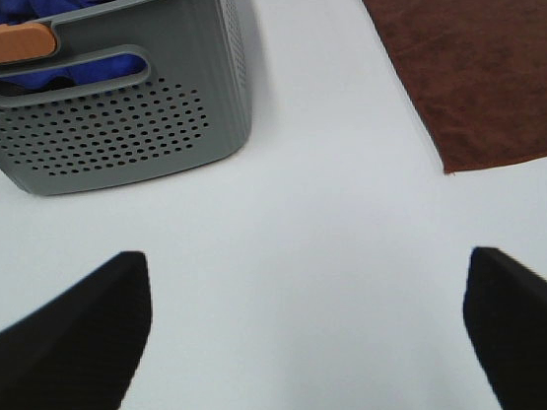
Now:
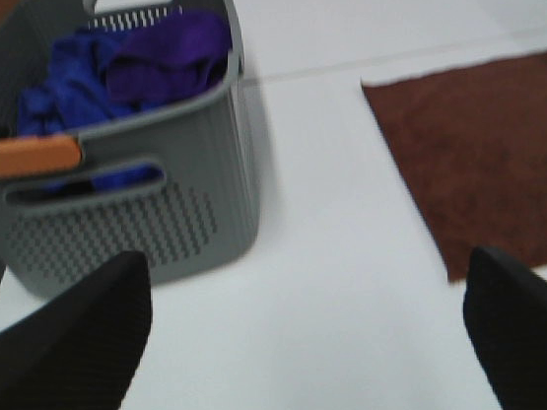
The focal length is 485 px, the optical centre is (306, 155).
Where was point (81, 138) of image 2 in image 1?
[54, 21]
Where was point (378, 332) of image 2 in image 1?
[373, 224]
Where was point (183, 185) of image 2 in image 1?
[169, 78]
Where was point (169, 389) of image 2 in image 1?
[167, 281]
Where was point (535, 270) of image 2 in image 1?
[533, 163]
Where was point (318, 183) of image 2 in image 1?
[313, 87]
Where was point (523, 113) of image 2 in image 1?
[528, 10]
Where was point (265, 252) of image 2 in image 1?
[259, 154]
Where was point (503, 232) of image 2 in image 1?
[501, 127]
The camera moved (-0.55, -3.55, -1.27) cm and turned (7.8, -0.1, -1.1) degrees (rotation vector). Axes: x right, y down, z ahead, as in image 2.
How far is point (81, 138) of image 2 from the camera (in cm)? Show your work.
In image 1: (54, 21)
Lens distortion: small
Without the rotation = (54, 21) rotated by (-7.8, 0.1, 1.1) degrees = (64, 85)
Shift in y = 85 - 138 = -53 px
Pixels from centre = 85 - 155 = -70 px
Depth = (focal length · move down - pixels from centre · move ahead) / shift = (485 · (-3.55) - (-70) · (-1.27)) / (-53) = (-1721.75 - 88.9) / (-53) = -1810.65 / (-53) = 34.2 cm
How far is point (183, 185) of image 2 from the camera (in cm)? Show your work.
In image 1: (169, 78)
Lens distortion: small
Without the rotation = (169, 78) rotated by (-7.8, 0.1, 1.1) degrees = (172, 142)
Shift in y = 142 - 185 = -43 px
Pixels from centre = 142 - 155 = -13 px
Depth = (focal length · move down - pixels from centre · move ahead) / shift = (485 · (-3.55) - (-13) · (-1.27)) / (-43) = (-1721.75 - 16.51) / (-43) = -1738.26 / (-43) = 40.4 cm
